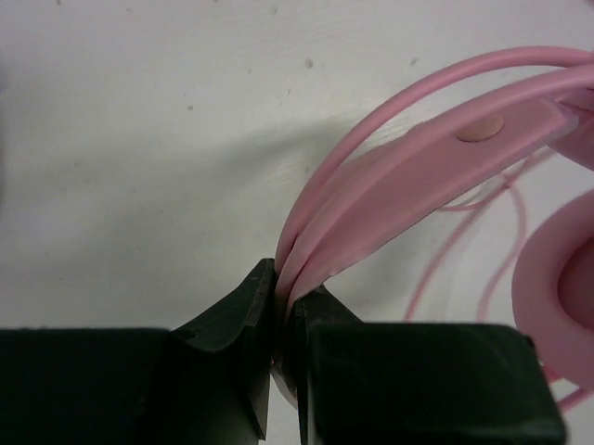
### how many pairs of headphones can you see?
Just one pair

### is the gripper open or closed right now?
It's closed on the pink band between its fingers.

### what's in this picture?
A wrist camera view of dark gripper fingers pinching the band of pink headphones above a pale, speckled surface.

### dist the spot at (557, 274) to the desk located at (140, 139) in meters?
~0.276 metres

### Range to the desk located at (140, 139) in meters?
~0.268 metres

